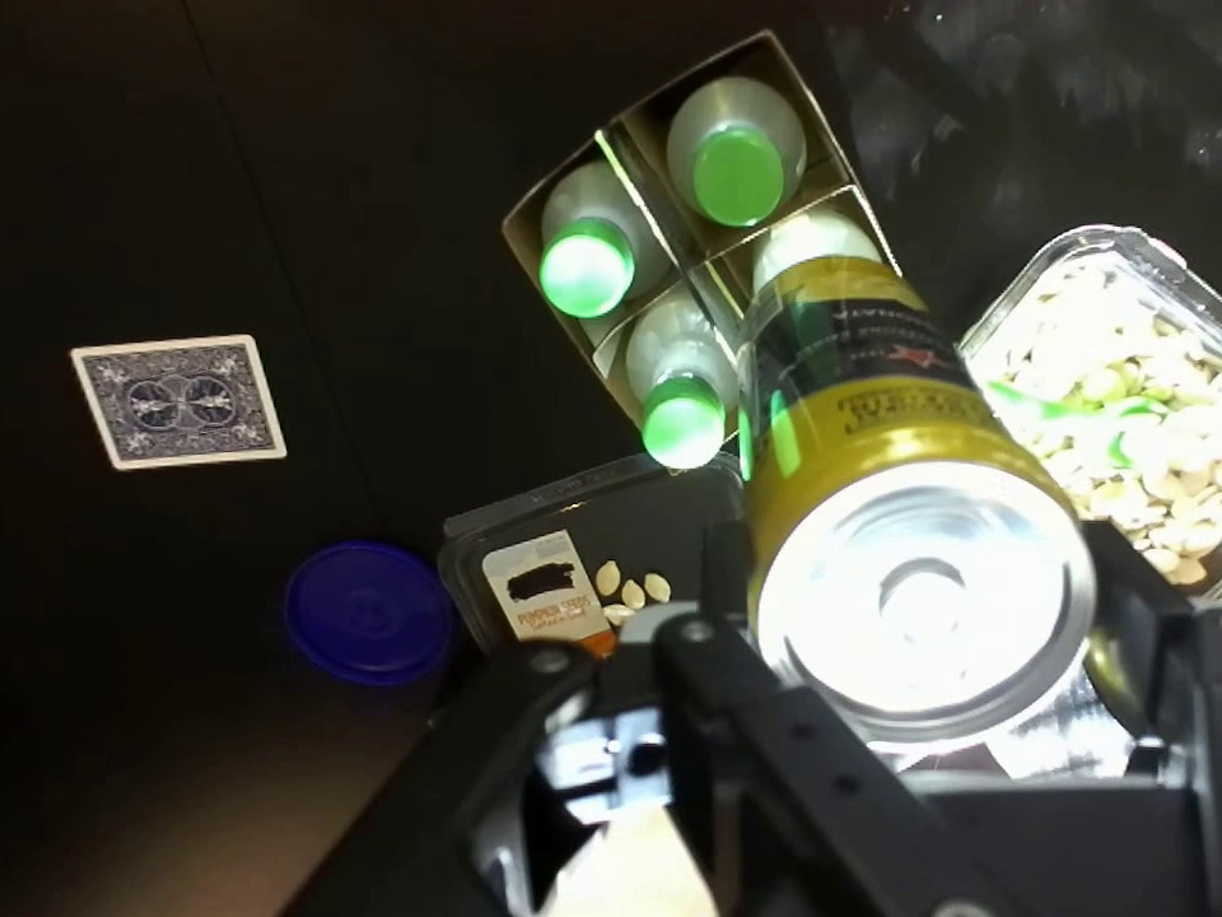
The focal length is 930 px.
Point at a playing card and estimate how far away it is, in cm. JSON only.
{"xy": [180, 399], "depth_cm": 46.7}
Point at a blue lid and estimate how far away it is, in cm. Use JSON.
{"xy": [365, 600], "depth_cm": 50.8}
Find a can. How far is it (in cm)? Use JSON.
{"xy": [920, 587], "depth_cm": 15.4}
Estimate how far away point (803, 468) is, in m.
0.16
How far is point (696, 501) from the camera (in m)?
0.48
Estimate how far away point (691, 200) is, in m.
0.30
